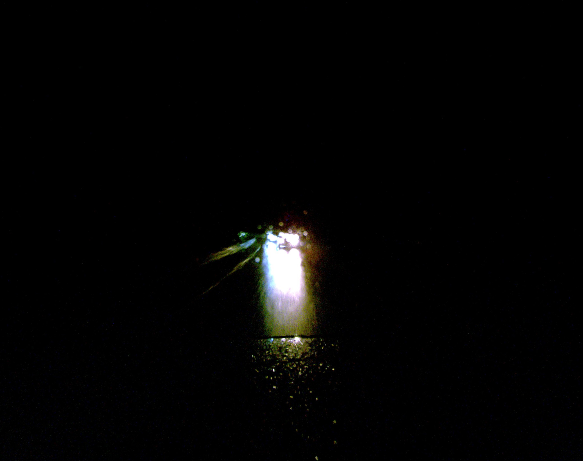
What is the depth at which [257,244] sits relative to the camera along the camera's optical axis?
25860 mm

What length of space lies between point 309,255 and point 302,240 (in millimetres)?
16453

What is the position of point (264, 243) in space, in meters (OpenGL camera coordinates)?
(-3.68, -1.44, -26.93)

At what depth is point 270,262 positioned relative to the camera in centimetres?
1097

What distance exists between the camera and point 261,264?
33.7ft

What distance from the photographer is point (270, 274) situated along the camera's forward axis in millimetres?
7895

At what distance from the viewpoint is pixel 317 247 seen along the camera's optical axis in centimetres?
1814

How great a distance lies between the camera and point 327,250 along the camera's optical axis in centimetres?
1618

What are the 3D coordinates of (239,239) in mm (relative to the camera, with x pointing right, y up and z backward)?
(-6929, -866, -26839)

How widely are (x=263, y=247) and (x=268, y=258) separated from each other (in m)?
8.37

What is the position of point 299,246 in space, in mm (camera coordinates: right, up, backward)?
(717, -1371, -20876)

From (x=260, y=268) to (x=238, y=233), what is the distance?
19.0 meters

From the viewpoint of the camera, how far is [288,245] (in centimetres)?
1906

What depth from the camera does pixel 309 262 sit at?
34.7 feet

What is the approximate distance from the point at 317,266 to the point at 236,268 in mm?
3685

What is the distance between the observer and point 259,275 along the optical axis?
7918mm
